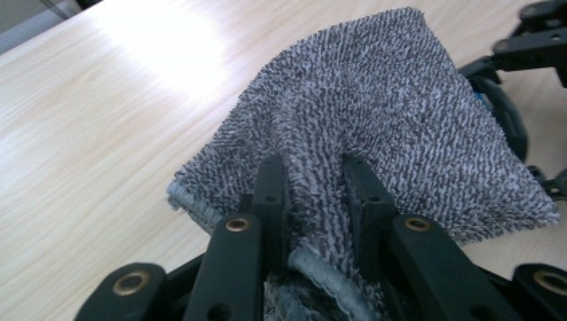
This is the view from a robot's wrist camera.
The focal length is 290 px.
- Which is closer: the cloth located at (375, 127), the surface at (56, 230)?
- Checking the cloth located at (375, 127) against the surface at (56, 230), the one with less depth is the cloth located at (375, 127).
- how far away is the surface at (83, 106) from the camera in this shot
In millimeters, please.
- Judging by eye, the surface at (83, 106) is 240 millimetres from the camera.
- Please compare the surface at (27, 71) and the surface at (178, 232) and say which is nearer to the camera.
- Of the two, the surface at (27, 71) and the surface at (178, 232), the one nearest the camera is the surface at (178, 232).
